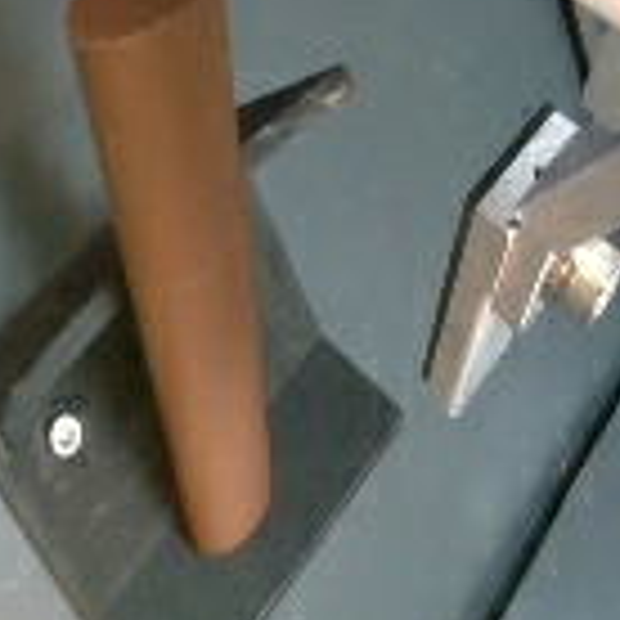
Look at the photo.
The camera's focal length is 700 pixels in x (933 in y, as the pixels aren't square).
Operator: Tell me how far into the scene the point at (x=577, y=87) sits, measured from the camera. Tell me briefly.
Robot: 390 millimetres.
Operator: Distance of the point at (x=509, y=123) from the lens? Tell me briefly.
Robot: Around 358 millimetres.
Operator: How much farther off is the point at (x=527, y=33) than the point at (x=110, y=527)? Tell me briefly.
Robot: Just about 137 millimetres.
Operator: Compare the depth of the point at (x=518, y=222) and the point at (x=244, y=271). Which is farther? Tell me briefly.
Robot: The point at (x=244, y=271) lies farther out.
